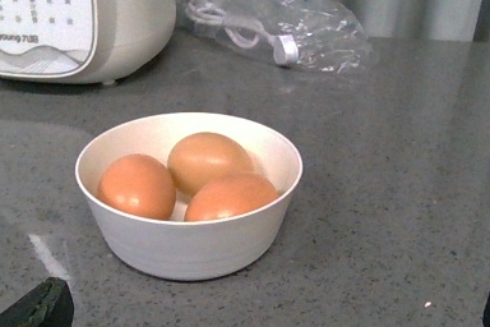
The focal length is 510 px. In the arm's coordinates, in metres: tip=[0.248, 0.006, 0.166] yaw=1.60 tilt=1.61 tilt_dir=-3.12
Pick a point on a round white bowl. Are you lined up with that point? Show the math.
Round white bowl: pixel (174, 249)
Spot straight below the gripper: below the image
Offset right in the image ~ -0.035 m
Offset up in the image ~ 0.113 m
Image right, in the arm's axes = (cos(yaw), sin(yaw)) = (cos(1.60), sin(1.60)) = (-0.029, 1.000)
Image up, in the arm's axes = (-sin(yaw), cos(yaw)) = (-1.000, -0.029)
Move = offset right * image right + offset up * image up = -0.035 * (-0.029, 1.000) + 0.113 * (-1.000, -0.029) = (-0.112, -0.038) m
Goal = tip + move = (0.248, 0.006) + (-0.112, -0.038) = (0.136, -0.032) m
Length of the move = sqrt((-0.112)**2 + (-0.038)**2) = 0.118 m
Lined up (within 0.02 m)? 0.118 >= 0.02, so no
